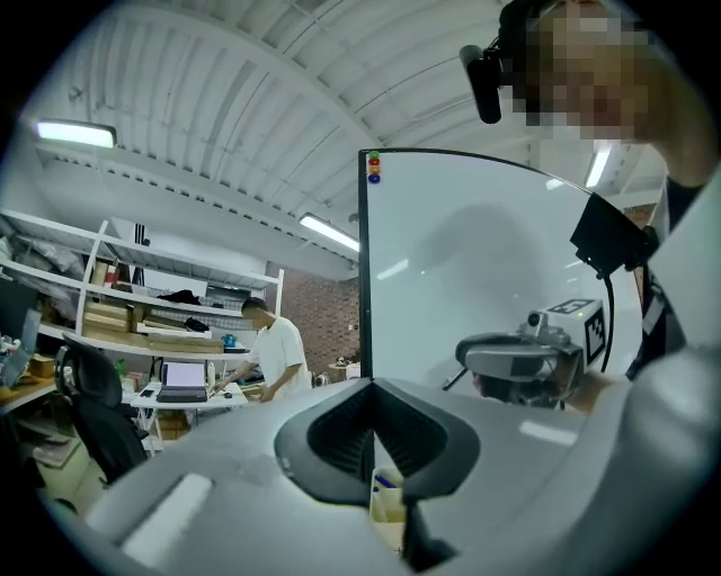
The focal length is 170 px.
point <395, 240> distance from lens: 0.32 metres
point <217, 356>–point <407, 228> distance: 1.73 metres
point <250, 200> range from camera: 1.75 metres
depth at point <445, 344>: 0.27 metres
